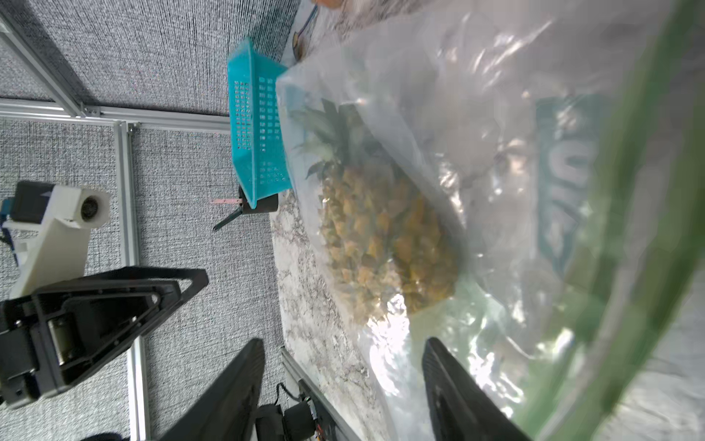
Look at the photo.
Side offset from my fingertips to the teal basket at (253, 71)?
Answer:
left: 144 millimeters
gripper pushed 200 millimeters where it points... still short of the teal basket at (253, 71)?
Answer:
yes
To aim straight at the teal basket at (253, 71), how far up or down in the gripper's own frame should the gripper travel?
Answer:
up: 102 millimeters
